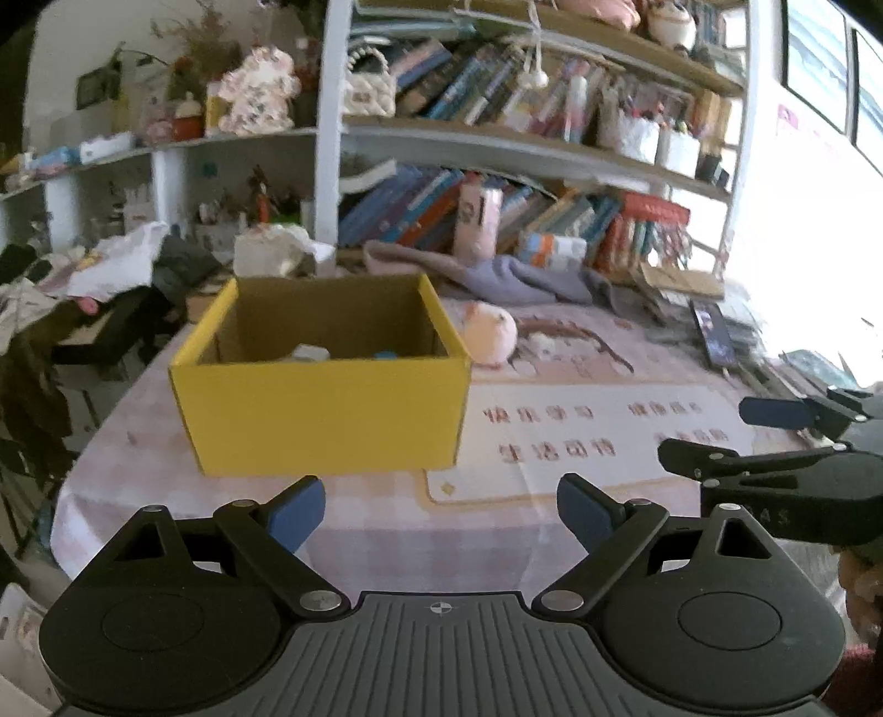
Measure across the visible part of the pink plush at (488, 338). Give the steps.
Real size ≈ 7.8 cm
Endpoints: (484, 365), (495, 306)
Size in pixels = √((495 - 484)² + (365 - 306)²) = 60 px
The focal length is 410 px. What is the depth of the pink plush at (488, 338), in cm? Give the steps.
Depth = focal length × real size / size in pixels = 410 × 7.8 / 60 = 53.3 cm
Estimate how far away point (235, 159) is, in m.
0.874
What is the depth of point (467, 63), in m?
0.659
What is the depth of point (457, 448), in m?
0.372
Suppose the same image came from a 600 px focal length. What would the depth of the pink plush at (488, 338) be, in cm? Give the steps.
Depth = focal length × real size / size in pixels = 600 × 7.8 / 60 = 78.0 cm
